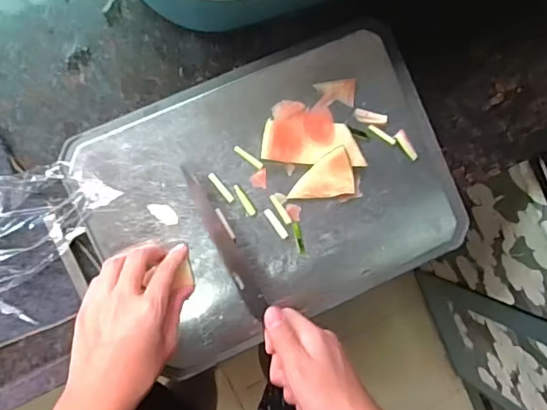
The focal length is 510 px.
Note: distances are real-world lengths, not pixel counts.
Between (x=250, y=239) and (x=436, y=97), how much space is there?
0.263 metres

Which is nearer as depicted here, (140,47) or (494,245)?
(140,47)

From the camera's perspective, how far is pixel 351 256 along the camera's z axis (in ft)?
1.805

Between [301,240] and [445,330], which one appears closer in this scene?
[301,240]

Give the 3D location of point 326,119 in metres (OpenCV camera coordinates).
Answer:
(0.055, -0.089, 0.528)

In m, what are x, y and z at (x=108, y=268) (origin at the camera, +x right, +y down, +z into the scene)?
(-0.150, 0.058, 0.462)

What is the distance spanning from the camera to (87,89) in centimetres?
52.5

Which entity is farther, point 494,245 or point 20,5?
point 494,245

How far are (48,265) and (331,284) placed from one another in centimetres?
29.3

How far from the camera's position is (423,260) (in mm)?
567

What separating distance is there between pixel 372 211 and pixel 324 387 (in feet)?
0.638

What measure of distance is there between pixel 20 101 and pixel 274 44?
0.878ft

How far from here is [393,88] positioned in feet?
1.801

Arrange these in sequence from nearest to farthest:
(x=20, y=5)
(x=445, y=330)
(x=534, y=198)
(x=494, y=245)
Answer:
1. (x=20, y=5)
2. (x=534, y=198)
3. (x=494, y=245)
4. (x=445, y=330)

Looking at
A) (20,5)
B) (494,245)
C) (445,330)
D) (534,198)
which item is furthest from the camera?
(445,330)

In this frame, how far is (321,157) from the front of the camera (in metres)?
0.524

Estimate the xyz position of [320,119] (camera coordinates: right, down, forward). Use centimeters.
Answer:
(4.9, -8.9, 52.7)

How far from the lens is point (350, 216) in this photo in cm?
54.9

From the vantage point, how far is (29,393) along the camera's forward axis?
1.752 feet

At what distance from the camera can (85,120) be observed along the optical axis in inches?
20.75

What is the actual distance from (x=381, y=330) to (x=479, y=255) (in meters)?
0.617

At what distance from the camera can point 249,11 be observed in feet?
1.702

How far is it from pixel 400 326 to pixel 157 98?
1.144 metres
